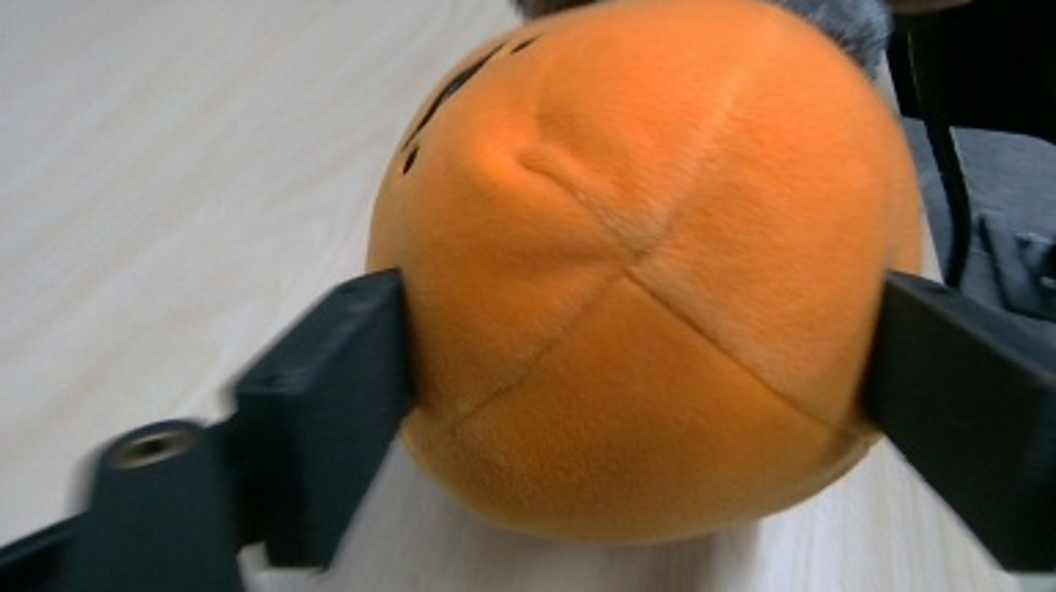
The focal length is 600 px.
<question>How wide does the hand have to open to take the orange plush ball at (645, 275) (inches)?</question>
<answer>3 inches.</answer>
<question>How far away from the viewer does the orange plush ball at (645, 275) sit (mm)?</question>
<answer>83 millimetres.</answer>
